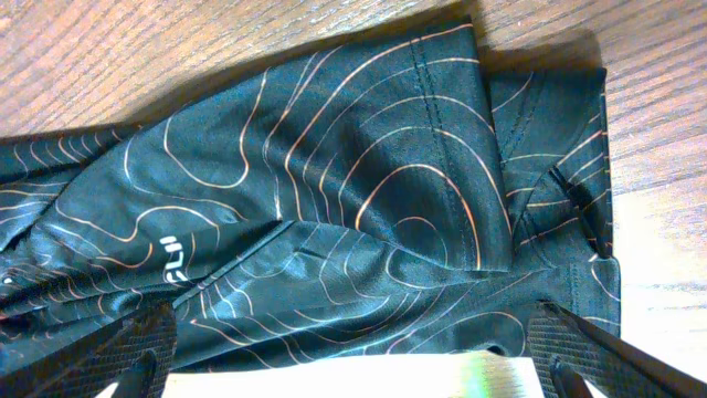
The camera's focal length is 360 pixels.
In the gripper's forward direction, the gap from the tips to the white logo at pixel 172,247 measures 10 centimetres.
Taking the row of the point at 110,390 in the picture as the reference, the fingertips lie above it.
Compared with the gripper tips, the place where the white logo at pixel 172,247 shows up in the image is higher.
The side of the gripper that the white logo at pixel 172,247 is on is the left.
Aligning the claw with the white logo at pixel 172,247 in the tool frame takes 10 centimetres to the left and 4 centimetres down.
